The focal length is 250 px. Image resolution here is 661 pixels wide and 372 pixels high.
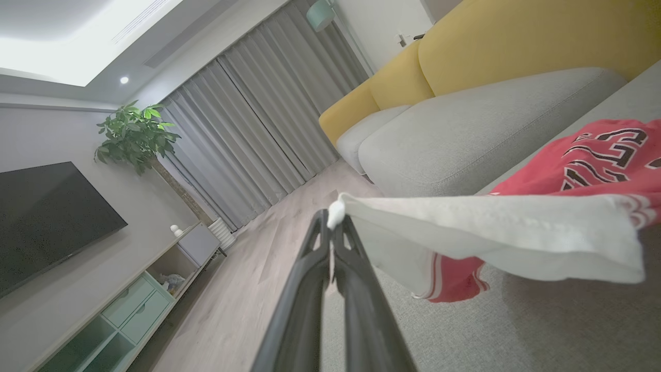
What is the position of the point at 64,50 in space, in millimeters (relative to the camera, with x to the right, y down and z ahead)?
(-2489, -1369, 2190)

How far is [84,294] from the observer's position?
5.301 feet

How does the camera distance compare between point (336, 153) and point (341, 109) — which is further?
point (336, 153)

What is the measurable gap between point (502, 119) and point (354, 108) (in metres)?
2.226

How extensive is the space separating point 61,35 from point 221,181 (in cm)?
212.8

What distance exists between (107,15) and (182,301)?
9.110 ft

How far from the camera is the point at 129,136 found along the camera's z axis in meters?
2.517

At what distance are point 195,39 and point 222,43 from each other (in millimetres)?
325

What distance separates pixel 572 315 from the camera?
0.604 ft

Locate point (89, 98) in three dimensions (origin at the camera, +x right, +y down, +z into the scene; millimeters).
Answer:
(-2716, -1106, 2709)

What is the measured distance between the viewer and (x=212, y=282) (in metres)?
2.250

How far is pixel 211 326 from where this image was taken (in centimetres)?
149.5

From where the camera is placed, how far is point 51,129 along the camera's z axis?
2107mm

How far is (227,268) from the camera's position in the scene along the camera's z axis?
2313mm

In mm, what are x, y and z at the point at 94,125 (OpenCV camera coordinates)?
(-2548, -772, 2622)

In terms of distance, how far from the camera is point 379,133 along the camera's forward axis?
4.505 ft

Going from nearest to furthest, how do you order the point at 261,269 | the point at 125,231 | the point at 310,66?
the point at 261,269 < the point at 125,231 < the point at 310,66

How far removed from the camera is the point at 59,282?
1.518 meters

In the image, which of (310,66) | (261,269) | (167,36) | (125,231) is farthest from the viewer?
(310,66)

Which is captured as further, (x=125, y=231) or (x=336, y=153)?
(x=336, y=153)

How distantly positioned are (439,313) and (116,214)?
8.960 ft

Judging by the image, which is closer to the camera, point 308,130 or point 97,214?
point 97,214

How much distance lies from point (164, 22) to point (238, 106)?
1155 millimetres
